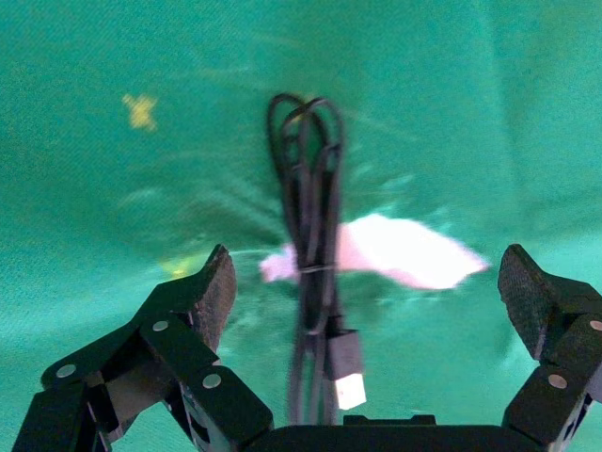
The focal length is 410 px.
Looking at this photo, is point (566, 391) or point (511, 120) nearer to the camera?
point (566, 391)

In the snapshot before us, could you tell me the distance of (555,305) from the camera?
104 mm

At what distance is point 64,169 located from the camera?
177mm

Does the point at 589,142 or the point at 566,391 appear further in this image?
the point at 589,142

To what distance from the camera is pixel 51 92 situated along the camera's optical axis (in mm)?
177

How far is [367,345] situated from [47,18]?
0.191 metres

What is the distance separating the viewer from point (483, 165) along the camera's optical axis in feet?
0.608

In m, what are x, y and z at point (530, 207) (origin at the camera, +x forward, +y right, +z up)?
(0.187, 0.110, 0.009)

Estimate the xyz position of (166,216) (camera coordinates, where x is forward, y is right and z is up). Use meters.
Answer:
(0.179, -0.056, 0.004)

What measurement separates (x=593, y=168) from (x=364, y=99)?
119 mm

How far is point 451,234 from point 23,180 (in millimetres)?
183

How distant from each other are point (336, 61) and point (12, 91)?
133mm

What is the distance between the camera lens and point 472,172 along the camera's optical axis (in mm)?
185

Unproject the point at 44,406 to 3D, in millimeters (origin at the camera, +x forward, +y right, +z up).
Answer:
(84, -50, -35)

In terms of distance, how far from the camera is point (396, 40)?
184 millimetres

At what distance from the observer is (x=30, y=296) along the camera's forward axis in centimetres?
17.7

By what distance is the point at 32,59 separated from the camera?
17.6 cm

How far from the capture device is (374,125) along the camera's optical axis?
0.598 ft

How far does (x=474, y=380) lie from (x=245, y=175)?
14.2 centimetres

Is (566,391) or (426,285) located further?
(426,285)

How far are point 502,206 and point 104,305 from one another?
182mm
